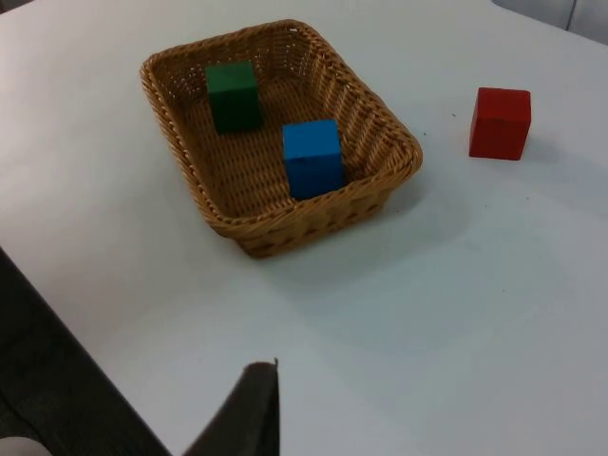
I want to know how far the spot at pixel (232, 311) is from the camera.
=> 0.472 m
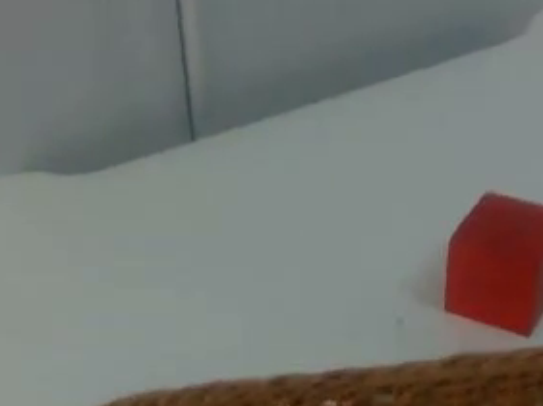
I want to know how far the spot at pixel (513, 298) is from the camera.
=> 0.622 m
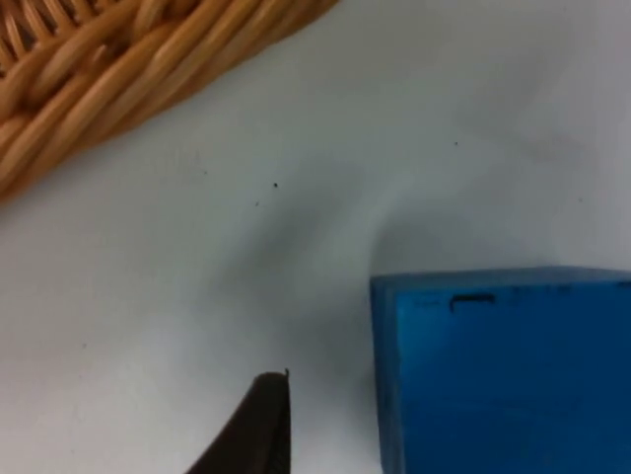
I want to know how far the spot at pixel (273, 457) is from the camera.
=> 0.091 m
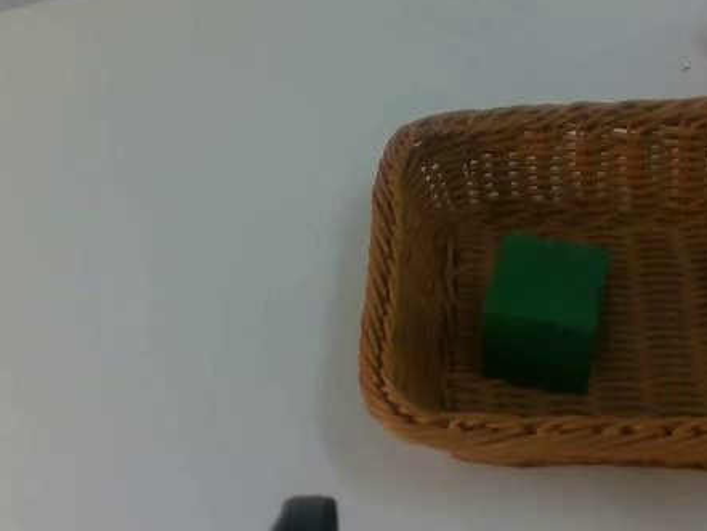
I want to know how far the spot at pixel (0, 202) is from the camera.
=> 0.592 m
